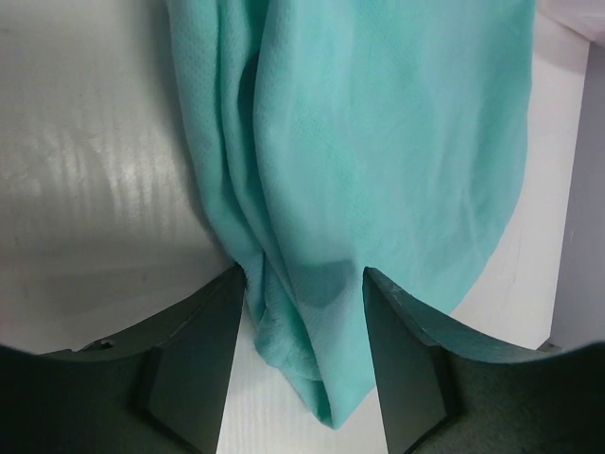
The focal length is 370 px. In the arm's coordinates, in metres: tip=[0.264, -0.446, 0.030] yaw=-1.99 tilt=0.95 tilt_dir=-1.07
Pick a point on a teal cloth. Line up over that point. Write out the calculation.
Teal cloth: pixel (355, 128)
Spot straight below the gripper: (300, 275)
Gap right in the picture ≈ 0.024 m
Gap up in the picture ≈ 0.059 m
Picture right, in the arm's axes = (cos(yaw), sin(yaw)) = (cos(-1.99), sin(-1.99)) = (-0.407, -0.913)
Picture up, in the arm's axes = (-sin(yaw), cos(yaw)) = (0.913, -0.407)
Move = gap right × picture right + gap up × picture up = 0.024 × (-0.407, -0.913) + 0.059 × (0.913, -0.407) = (0.044, -0.046) m
New position = tip + move = (0.264, -0.446) + (0.044, -0.046) = (0.308, -0.492) m
Length of the move = √(0.044² + (-0.046)²) = 0.064 m
Lined up to begin with (within 0.02 m)? 0.064 ≥ 0.02, so no
